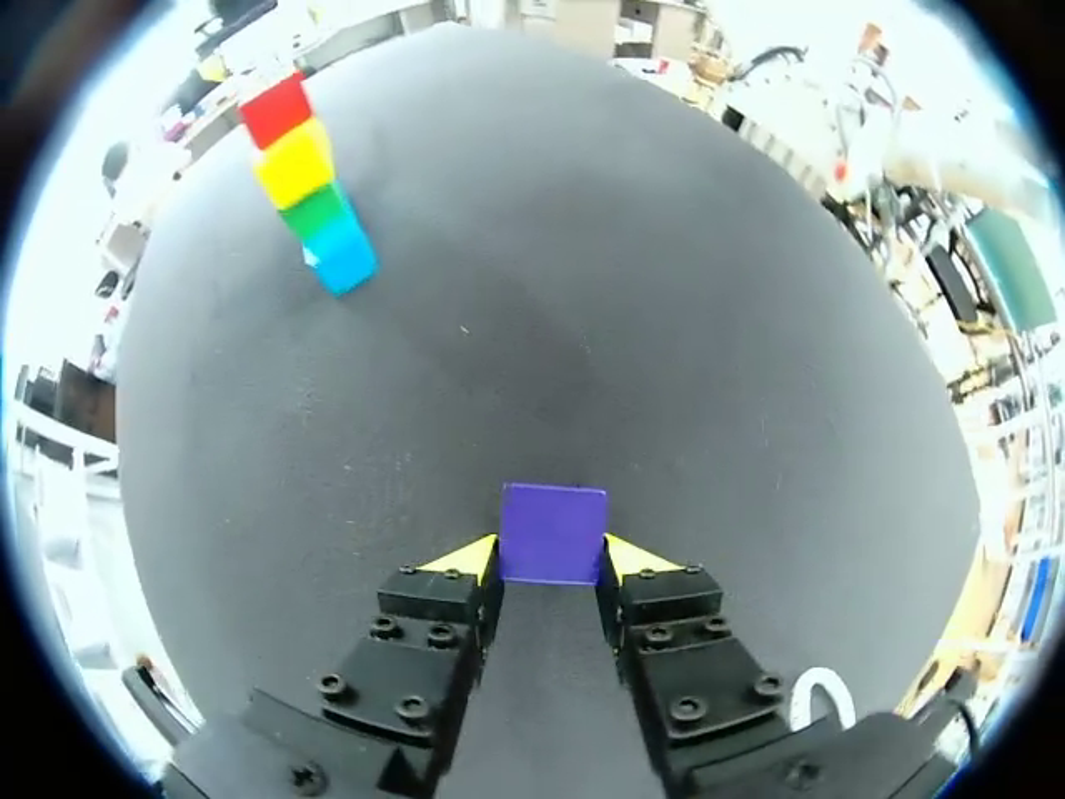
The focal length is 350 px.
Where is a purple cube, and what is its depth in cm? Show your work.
Pixel: (553, 533)
Endpoints: (499, 531), (602, 539)
Span in the image = √((602 - 499)² + (539 - 531)²) = 103 px
Actual span ≈ 3.0 cm
Depth = focal length × actual span / span in the image = 350 × 3.0 / 103 = 10.2 cm
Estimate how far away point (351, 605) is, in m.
0.12
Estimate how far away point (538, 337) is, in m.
0.16
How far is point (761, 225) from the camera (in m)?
0.18
